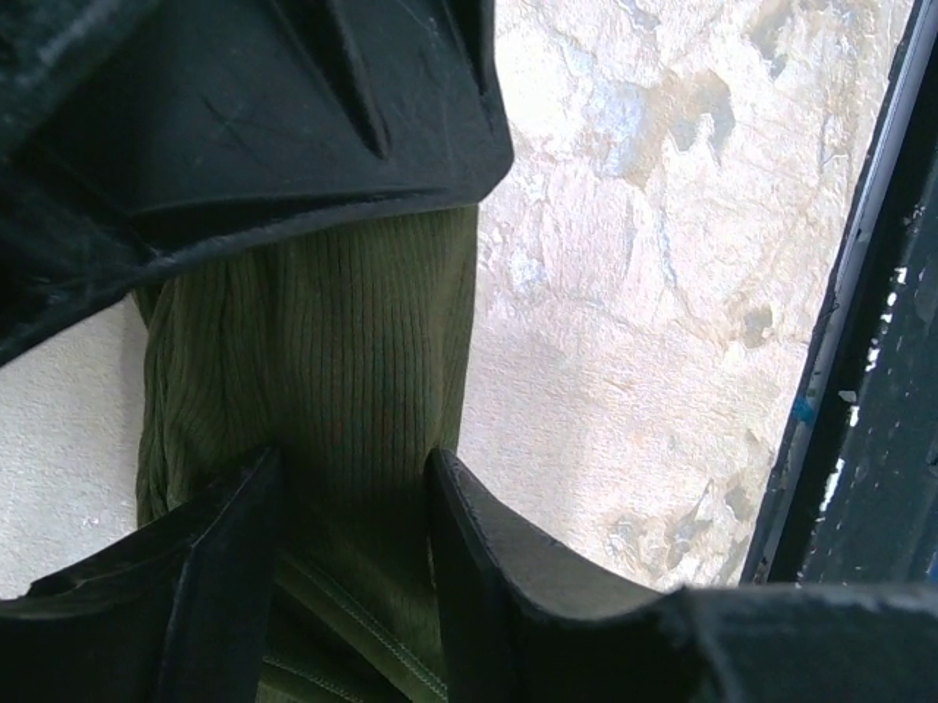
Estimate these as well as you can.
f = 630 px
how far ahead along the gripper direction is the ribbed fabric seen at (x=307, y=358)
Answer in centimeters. 0.5 centimeters ahead.
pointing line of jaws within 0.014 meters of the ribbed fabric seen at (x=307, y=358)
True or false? false
